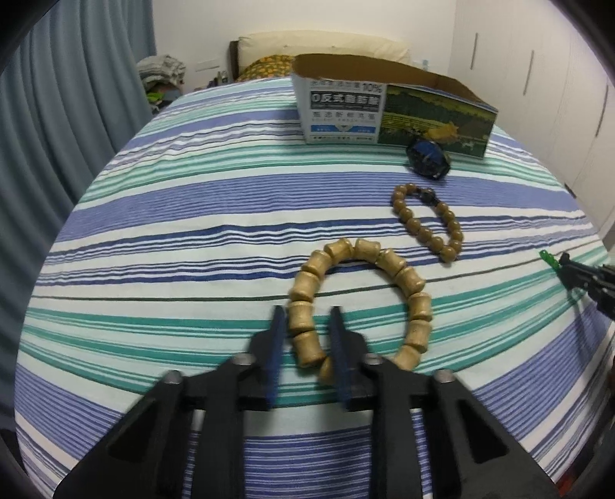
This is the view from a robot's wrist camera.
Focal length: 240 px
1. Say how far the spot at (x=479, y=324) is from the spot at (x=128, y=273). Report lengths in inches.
9.6in
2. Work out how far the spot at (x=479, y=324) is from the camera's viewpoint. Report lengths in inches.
4.6in
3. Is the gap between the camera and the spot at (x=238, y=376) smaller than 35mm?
nope
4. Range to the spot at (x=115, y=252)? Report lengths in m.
0.152m
